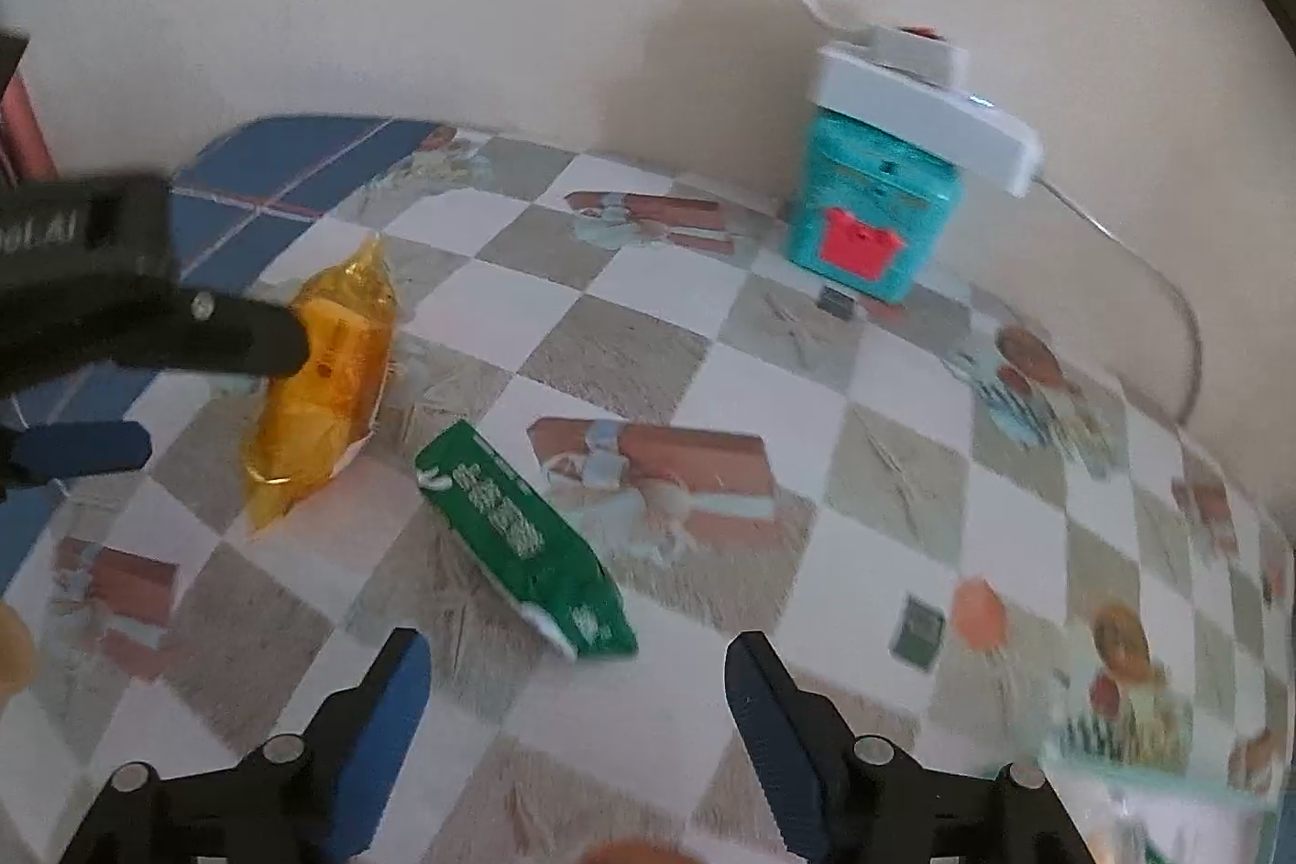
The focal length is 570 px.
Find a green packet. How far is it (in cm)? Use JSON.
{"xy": [527, 538], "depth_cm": 14.5}
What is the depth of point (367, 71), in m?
0.352
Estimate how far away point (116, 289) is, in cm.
6.1
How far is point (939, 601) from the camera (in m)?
0.180
